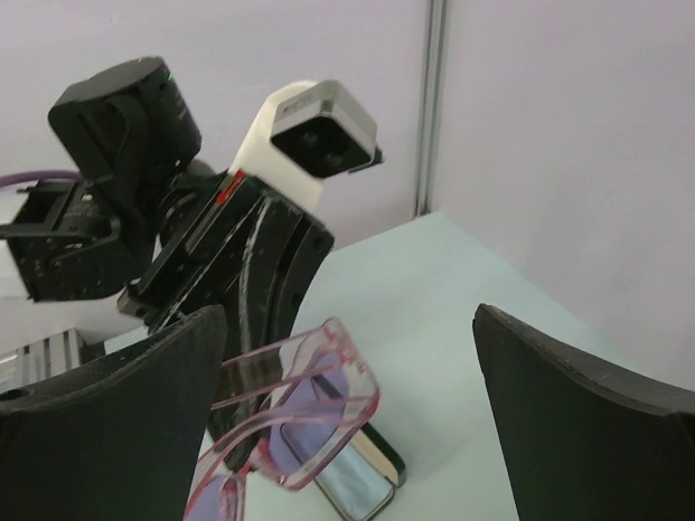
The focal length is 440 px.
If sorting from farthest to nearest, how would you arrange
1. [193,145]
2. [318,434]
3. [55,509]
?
[193,145] → [318,434] → [55,509]

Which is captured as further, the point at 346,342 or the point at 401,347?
the point at 401,347

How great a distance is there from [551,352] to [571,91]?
59.6 cm

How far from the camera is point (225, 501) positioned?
173 mm

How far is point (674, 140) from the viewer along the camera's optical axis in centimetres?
49.0

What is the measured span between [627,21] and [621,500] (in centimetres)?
58.8

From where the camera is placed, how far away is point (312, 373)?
16.3 centimetres

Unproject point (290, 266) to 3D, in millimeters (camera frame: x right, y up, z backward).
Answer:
(-29, -3, -224)

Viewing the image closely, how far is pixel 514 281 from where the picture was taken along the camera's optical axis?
2.588 ft

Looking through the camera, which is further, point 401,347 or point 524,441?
point 401,347

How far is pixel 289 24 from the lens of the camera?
64.1 centimetres

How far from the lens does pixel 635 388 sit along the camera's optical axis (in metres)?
0.077

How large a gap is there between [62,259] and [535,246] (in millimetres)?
680

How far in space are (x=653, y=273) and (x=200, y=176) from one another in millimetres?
582

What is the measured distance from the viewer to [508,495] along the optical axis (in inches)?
20.35

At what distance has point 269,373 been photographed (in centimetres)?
18.0

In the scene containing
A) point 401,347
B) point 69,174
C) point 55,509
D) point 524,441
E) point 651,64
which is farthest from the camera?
point 401,347

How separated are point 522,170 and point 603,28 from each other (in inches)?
9.04

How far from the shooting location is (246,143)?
22.2 cm

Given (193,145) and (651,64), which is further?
(651,64)

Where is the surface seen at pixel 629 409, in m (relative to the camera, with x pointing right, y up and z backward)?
(0.043, -0.023, -0.066)

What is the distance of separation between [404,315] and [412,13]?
50.3 cm

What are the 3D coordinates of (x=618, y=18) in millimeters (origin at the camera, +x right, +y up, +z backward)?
(311, 278, -496)
